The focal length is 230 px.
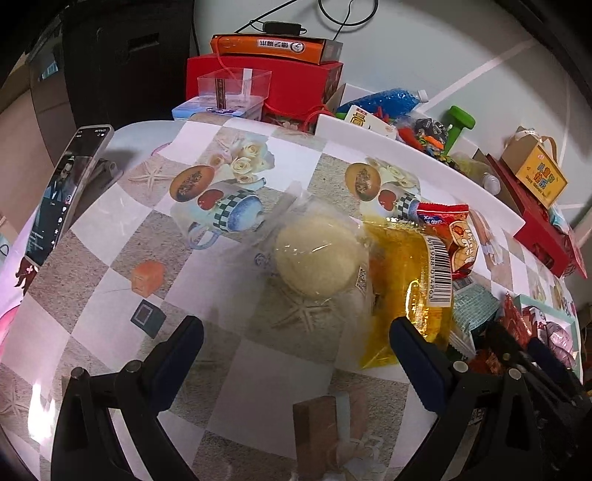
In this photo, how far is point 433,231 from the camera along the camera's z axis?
0.504 ft

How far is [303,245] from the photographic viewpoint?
139 mm

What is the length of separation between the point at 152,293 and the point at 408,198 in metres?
0.259

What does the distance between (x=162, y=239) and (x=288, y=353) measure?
0.130 m

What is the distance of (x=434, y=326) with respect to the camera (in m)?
0.117

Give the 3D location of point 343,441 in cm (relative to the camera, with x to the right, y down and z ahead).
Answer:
(3.1, 11.8, 10.5)

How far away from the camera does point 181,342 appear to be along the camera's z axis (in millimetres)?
82

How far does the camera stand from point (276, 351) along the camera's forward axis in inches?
5.29

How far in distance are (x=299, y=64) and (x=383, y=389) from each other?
46.0 cm

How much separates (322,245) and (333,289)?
0.027 metres

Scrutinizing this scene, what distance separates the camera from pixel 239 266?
16.3cm

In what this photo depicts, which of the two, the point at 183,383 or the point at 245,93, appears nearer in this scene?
the point at 183,383

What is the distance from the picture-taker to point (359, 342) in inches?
5.73

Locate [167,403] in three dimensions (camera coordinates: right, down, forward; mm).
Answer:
(-47, 55, 61)

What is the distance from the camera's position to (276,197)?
204mm

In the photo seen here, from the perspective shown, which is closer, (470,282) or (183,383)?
(183,383)

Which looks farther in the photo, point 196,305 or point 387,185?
point 387,185
